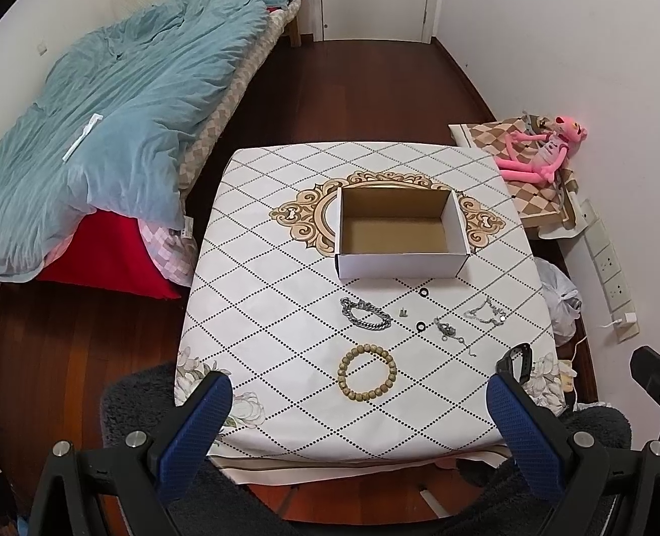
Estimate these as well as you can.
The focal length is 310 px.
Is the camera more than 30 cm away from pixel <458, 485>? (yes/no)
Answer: Yes
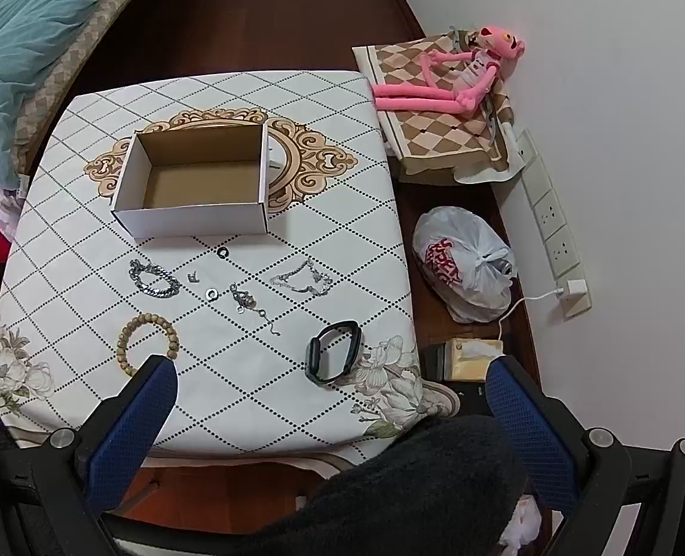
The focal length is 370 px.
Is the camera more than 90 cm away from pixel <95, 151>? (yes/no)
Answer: No
